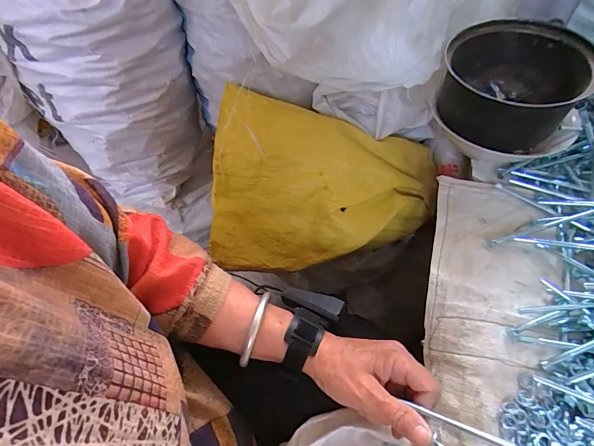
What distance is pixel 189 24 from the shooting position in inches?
18.90

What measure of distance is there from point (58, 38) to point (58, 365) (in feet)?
1.449

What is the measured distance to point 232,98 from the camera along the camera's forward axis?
0.474 m

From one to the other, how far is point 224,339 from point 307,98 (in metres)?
0.424

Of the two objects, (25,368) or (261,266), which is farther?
(261,266)

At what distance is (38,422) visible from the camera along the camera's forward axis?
15.9cm

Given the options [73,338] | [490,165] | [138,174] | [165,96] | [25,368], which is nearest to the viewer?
[25,368]

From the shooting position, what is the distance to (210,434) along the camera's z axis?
1.040 ft

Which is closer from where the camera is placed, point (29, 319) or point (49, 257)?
point (29, 319)

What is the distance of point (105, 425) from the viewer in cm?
18.7

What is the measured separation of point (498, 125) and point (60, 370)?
495mm

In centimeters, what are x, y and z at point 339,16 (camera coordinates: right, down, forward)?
(6.8, -32.9, 51.4)

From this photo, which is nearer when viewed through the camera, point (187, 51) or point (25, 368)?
point (25, 368)

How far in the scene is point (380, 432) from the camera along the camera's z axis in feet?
1.022

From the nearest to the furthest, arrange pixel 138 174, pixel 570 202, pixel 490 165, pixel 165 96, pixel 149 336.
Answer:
pixel 149 336
pixel 570 202
pixel 490 165
pixel 165 96
pixel 138 174

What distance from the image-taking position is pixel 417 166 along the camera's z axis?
23.36 inches

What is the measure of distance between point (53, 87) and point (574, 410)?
0.757m

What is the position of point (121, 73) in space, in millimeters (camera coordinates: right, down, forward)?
(-258, -220, 474)

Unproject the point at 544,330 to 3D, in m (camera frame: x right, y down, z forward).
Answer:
(0.263, 0.114, 0.341)

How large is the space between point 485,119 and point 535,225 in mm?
149

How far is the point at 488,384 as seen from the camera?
1.049 ft

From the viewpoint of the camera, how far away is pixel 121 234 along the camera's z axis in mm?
275

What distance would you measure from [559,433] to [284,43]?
0.511 meters
